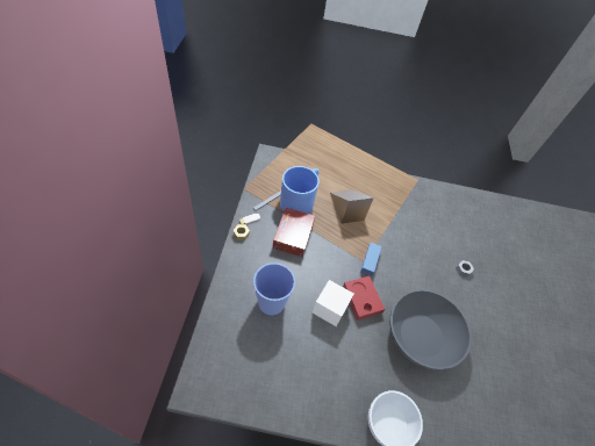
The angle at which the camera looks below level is 54°.
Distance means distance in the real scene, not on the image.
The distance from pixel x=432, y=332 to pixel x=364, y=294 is 6.4 inches.
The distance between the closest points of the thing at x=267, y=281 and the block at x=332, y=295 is 2.1 inches.
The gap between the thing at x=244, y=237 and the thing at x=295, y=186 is 4.2 inches.
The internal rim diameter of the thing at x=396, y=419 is 3.5 inches.
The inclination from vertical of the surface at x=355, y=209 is 0°.
